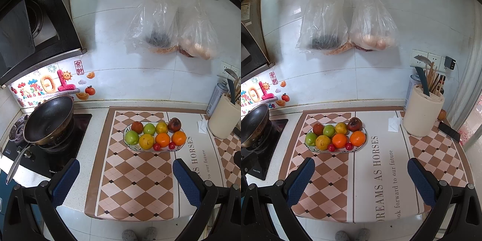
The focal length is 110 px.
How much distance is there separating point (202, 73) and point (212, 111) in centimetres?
23.1

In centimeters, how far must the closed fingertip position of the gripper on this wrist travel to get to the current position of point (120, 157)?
33.4

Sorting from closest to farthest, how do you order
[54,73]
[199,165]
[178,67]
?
[199,165] → [178,67] → [54,73]

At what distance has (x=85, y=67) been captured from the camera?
1.687 feet

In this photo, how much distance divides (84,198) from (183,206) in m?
0.364

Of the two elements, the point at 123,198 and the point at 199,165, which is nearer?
the point at 123,198

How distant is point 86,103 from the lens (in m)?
0.672

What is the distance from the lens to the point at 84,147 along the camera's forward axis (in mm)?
491

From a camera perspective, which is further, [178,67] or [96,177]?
[178,67]

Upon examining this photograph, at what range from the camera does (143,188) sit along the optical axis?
1.124 feet

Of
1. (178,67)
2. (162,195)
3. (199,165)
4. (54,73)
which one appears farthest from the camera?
(54,73)

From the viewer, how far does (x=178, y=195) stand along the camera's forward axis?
0.301 m

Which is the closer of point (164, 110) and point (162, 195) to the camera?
point (162, 195)

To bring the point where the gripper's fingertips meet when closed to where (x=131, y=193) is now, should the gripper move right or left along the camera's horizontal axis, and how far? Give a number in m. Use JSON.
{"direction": "right", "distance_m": 0.030}

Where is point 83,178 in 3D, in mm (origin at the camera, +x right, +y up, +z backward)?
(-149, -225, -388)

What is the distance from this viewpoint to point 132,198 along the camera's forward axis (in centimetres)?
32.3

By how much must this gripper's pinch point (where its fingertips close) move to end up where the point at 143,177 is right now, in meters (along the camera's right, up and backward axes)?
(0.079, -0.167, -0.246)

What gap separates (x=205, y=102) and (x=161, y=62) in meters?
0.389

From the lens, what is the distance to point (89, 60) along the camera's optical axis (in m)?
0.483

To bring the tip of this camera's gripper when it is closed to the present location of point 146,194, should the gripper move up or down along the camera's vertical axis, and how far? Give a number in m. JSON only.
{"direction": "down", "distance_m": 0.215}

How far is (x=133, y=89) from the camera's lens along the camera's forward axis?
586 millimetres

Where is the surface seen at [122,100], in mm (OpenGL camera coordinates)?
(9, 112, -640)

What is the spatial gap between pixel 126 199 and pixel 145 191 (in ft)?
0.244

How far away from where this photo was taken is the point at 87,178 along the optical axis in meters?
0.388

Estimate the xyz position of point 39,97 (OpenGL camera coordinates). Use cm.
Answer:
(-60.2, 17.6, -67.6)

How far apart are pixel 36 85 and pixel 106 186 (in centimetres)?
75.0

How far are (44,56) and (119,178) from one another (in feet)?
2.019
